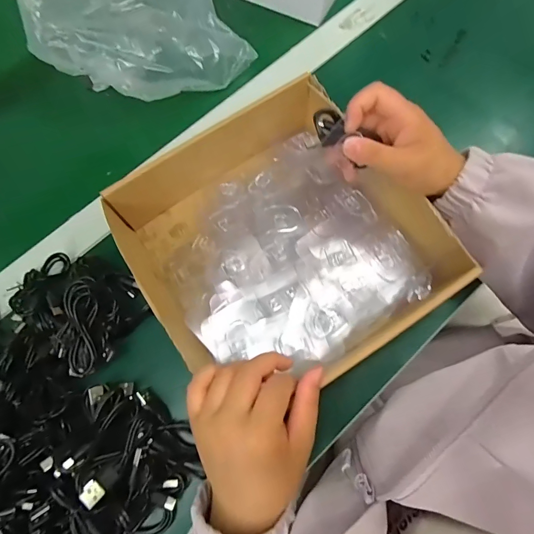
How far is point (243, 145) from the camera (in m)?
0.32
